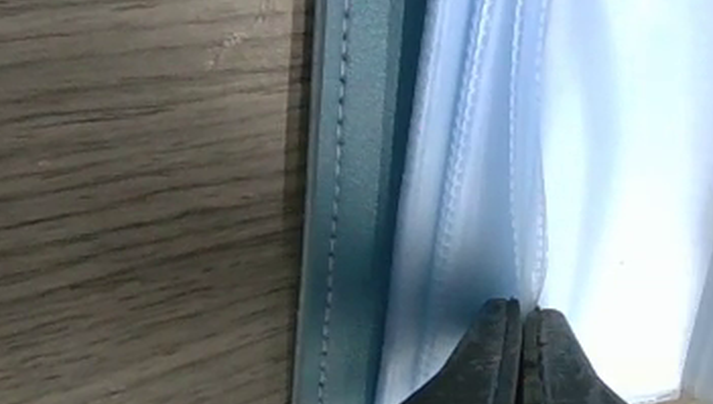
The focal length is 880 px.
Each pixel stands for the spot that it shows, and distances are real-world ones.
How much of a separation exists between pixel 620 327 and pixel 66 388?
95 mm

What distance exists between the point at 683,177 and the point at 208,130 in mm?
84

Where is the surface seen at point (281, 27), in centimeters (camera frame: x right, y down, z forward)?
(-0.9, -2.3, 11.8)

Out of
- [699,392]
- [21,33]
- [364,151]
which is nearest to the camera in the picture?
[21,33]

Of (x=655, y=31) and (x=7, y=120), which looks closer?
(x=7, y=120)

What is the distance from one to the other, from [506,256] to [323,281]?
0.097 feet

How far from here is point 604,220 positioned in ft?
0.488

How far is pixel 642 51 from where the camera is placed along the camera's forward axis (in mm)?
138

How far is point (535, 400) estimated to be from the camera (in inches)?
3.80

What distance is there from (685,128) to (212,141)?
8.1cm

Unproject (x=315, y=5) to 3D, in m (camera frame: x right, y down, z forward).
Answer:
(-0.005, -0.026, 0.119)

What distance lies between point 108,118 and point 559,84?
2.54 inches

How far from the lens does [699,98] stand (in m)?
0.146

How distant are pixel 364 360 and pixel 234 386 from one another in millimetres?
21

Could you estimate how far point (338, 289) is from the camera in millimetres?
136

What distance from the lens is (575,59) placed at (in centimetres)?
13.3

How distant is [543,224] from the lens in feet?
0.465

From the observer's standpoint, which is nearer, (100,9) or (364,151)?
(100,9)

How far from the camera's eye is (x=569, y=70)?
0.134 m

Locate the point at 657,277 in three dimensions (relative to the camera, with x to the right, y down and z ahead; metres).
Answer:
(0.057, 0.014, 0.159)

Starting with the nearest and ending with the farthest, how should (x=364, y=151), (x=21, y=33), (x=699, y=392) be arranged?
(x=21, y=33) → (x=364, y=151) → (x=699, y=392)

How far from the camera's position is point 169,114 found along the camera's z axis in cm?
11.6

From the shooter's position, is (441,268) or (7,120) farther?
(441,268)
